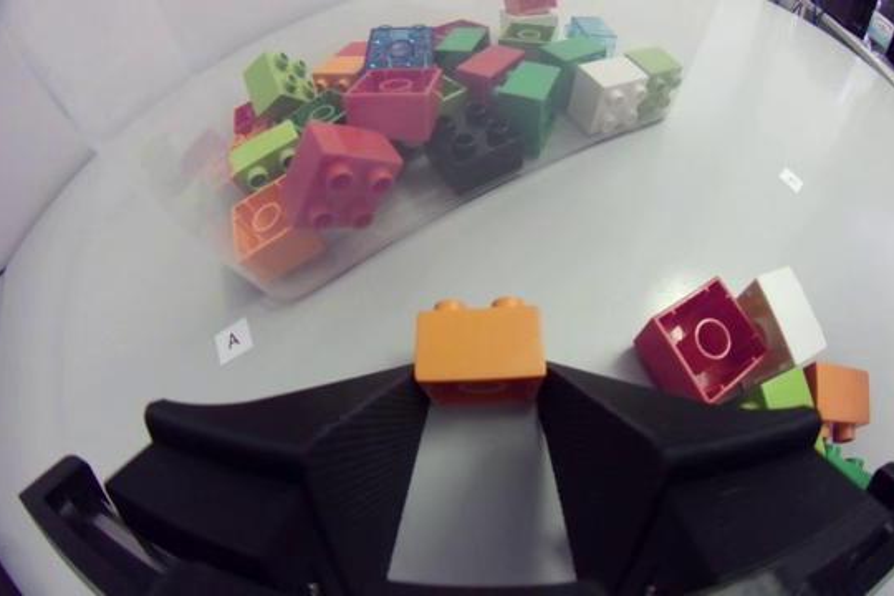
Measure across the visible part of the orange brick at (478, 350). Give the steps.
Physical size ~ 3.2 cm
Edges: (414, 350), (542, 350)
Apparent size = 542 - 414 = 128 px
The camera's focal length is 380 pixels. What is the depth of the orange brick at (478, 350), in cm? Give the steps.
Distance from the camera = focal length * physical size / apparent size = 380 * 3.2 / 128 = 9.5 cm
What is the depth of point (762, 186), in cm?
15.8
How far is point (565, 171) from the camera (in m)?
0.163
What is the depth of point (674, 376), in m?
0.096
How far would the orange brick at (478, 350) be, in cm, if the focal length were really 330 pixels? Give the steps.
Distance from the camera = focal length * physical size / apparent size = 330 * 3.2 / 128 = 8.2 cm
